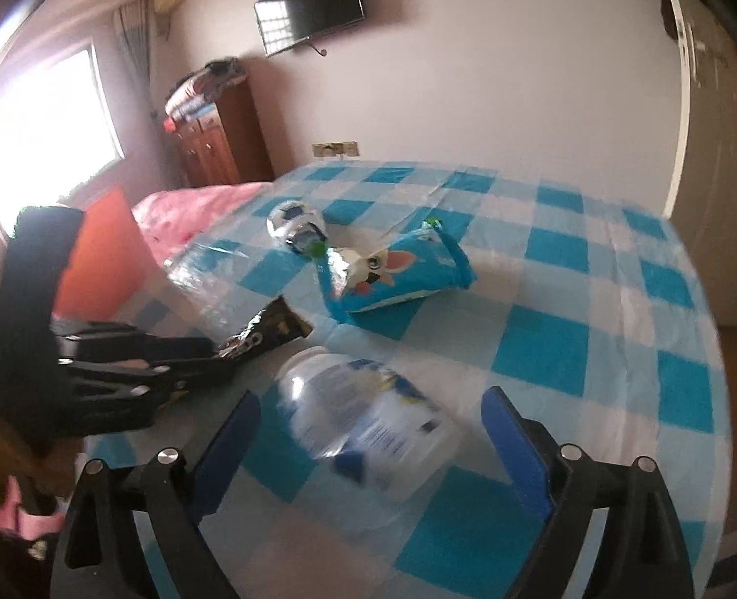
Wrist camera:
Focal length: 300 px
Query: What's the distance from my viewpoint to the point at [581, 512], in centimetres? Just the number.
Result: 4.2
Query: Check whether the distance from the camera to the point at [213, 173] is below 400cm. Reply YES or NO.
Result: YES
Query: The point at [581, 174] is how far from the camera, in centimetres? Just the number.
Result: 96.4
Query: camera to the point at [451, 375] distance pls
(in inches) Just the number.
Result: 6.2
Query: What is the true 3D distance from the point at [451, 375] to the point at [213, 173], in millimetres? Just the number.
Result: 2451
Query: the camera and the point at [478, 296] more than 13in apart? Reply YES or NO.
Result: NO
